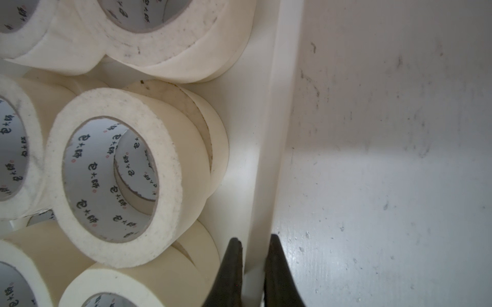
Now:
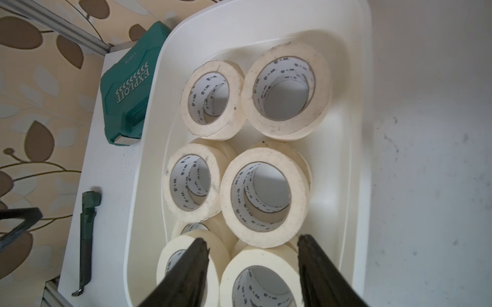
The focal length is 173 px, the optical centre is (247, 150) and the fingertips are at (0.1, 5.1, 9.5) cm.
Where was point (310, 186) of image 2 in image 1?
[213, 161]
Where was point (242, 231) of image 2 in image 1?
[84, 239]
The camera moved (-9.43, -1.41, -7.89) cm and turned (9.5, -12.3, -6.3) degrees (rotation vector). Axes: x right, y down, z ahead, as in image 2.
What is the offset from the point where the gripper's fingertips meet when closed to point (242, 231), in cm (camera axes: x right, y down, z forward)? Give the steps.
In image 1: (84, 239)
Lens distortion: small
Corrected for the turn = (84, 239) rotated by (-9.5, 12.3, 6.3) degrees = (124, 244)
Disparity in x = 124 - 242 = -118 px
Pixels from centre = 124 - 247 = -123 px
Depth = (focal length × move right - pixels from centre × move ahead) / disparity = (173 × (-9.43) - (-123) × (-7.89)) / (-118) = (-1631.39 - 970.47) / (-118) = -2601.86 / (-118) = 22.0 cm
Right of the camera ≈ -0.6 cm
Down from the camera ≈ 9.7 cm
From the fingertips = (right, down, depth) - fingertips = (-0.6, 9.7, 22.0) - (0.1, 5.1, 9.5) = (-0.7, 4.6, 12.5) cm
Between the fingers? no
